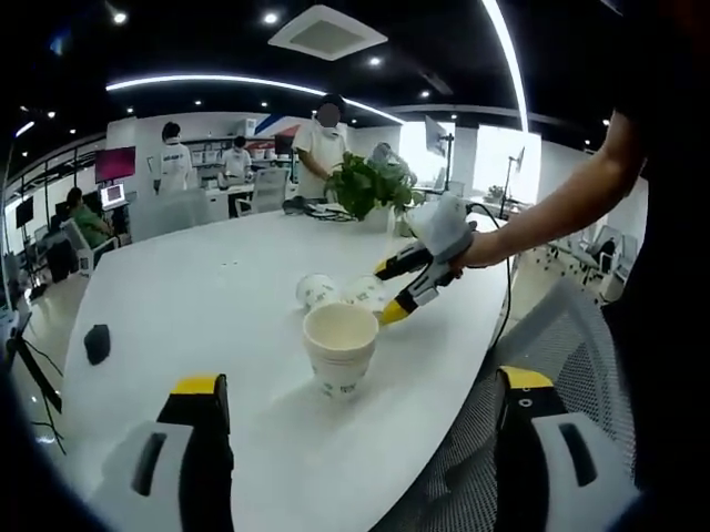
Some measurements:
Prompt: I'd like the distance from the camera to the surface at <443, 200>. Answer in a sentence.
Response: Looking through the camera, the surface at <443, 200> is about 26.6 cm away.

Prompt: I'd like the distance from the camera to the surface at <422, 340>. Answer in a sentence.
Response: Looking through the camera, the surface at <422, 340> is about 35.5 cm away.

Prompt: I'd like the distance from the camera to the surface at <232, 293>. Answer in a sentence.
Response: Looking through the camera, the surface at <232, 293> is about 43.9 cm away.

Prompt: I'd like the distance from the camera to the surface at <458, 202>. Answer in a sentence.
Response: Looking through the camera, the surface at <458, 202> is about 26.3 cm away.

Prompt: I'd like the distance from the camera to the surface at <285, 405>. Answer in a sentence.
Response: Looking through the camera, the surface at <285, 405> is about 22.8 cm away.

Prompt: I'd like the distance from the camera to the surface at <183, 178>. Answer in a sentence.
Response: Looking through the camera, the surface at <183, 178> is about 172.9 cm away.

